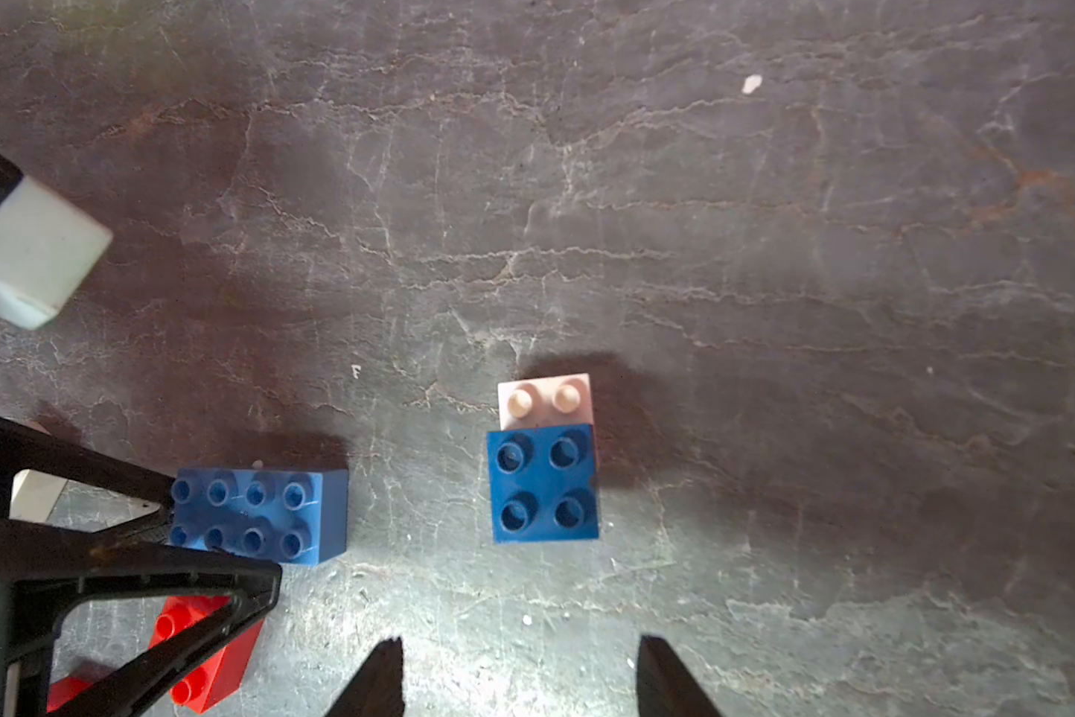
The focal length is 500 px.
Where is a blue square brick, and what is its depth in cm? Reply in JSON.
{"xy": [544, 460], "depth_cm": 15.1}
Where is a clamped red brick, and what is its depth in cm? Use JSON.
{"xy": [211, 683], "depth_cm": 19.0}
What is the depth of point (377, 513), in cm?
20.1
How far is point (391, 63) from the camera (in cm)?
21.6
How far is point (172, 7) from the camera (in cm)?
24.3
